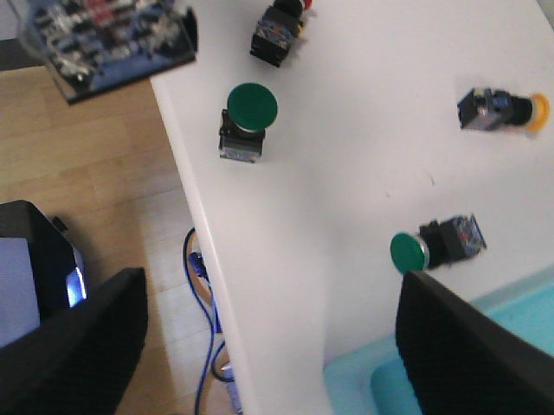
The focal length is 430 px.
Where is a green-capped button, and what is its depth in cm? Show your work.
Pixel: (251, 103)
Edges: (228, 106), (277, 106)
Size in pixels = 277 - 228 = 49 px
True size: about 3.6 cm
Distance from the camera = focal length * true size / size in pixels = 430 * 3.6 / 49 = 31.6 cm
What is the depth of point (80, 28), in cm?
9.6
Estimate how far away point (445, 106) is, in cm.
45.0
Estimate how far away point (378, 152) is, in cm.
41.5
